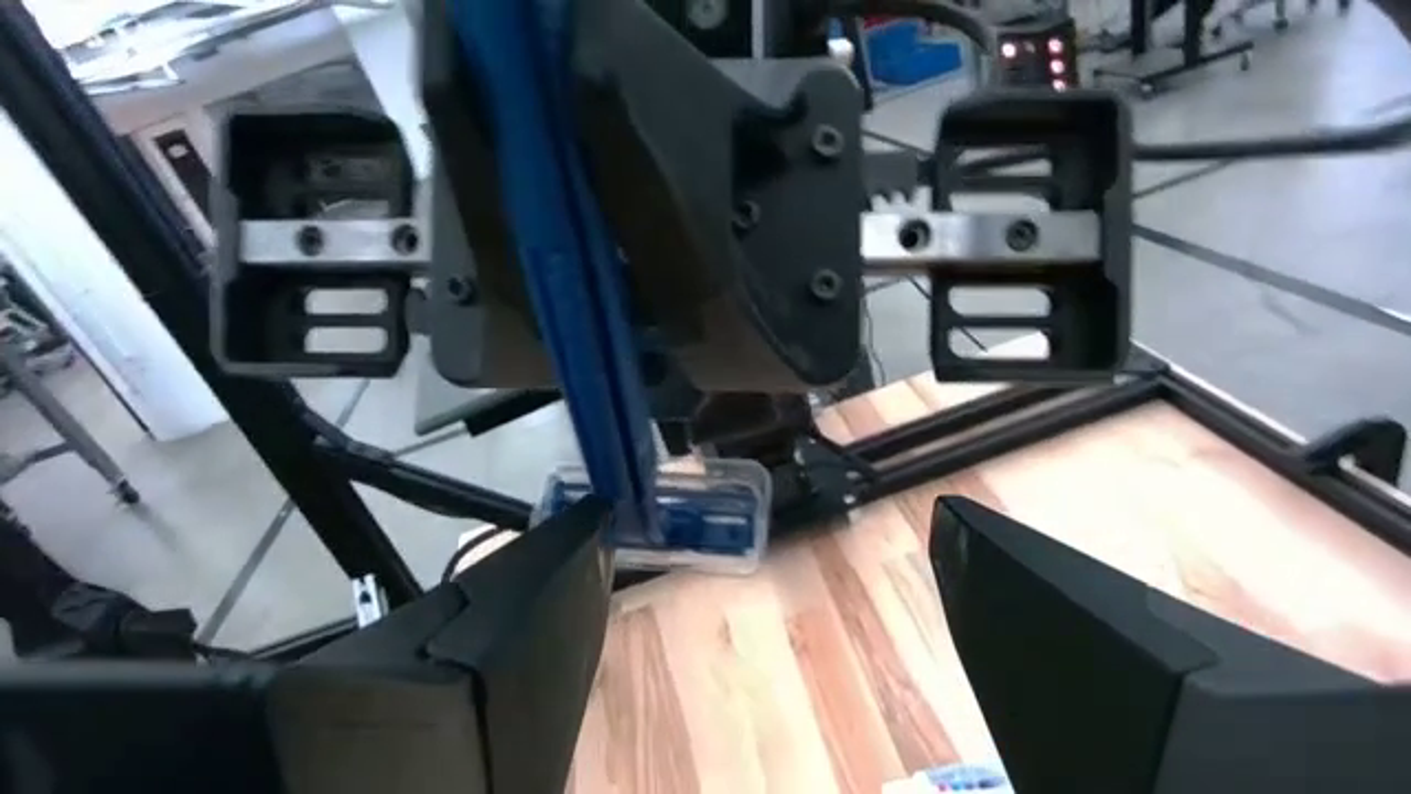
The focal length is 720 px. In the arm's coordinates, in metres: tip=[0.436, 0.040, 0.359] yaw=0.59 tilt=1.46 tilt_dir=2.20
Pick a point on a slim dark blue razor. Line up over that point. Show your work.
Slim dark blue razor: at (578, 309)
Spot straight below the gripper: (776, 522)
Gap right in the picture: about -0.015 m
Gap up in the picture: about -0.001 m
Picture right, in the arm's axes = (cos(yaw), sin(yaw)) = (cos(0.59), sin(0.59)) = (0.831, 0.556)
Picture up, in the arm's axes = (-sin(yaw), cos(yaw)) = (-0.556, 0.831)
Move = gap right * picture right + gap up * picture up = -0.015 * (0.831, 0.556) + (-0.001) * (-0.556, 0.831) = (-0.012, -0.009) m
Goal = tip + move = (0.436, 0.040) + (-0.012, -0.009) = (0.424, 0.031) m
Length of the move = sqrt((-0.012)^2 + (-0.009)^2) = 0.015 m
Lined up before moving (within 0.02 m)? 0.015 < 0.02, so yes
